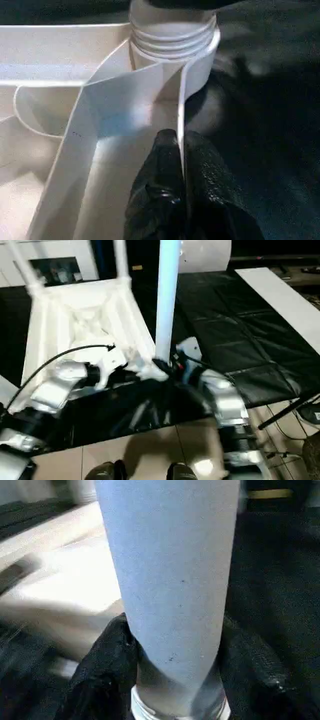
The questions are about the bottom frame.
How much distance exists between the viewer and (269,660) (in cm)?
6.8

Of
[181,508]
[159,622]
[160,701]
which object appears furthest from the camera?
[160,701]

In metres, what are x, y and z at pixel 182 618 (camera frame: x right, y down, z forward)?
(0.008, 0.006, 0.068)

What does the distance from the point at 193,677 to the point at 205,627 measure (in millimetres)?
27

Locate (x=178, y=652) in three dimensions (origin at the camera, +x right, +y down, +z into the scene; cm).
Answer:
(0.8, 2.0, 7.7)

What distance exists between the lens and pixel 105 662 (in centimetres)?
6.8

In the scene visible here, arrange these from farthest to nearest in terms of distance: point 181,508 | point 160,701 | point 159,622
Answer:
1. point 160,701
2. point 159,622
3. point 181,508

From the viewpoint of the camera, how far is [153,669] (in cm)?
8.6

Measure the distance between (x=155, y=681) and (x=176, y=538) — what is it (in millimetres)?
66

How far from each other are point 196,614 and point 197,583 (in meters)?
0.012

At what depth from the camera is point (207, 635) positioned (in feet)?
0.248

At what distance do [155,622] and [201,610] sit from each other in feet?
0.055

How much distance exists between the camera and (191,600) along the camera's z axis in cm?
6.4

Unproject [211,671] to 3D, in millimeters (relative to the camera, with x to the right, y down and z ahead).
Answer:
(24, 31, 88)

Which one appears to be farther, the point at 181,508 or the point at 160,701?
the point at 160,701

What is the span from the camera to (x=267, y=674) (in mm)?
65

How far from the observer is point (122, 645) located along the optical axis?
0.245ft

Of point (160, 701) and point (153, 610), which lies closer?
point (153, 610)

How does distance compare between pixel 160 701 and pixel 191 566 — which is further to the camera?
pixel 160 701

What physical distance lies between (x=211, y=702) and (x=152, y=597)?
68mm

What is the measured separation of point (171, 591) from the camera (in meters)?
0.062

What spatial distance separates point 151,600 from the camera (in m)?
0.065
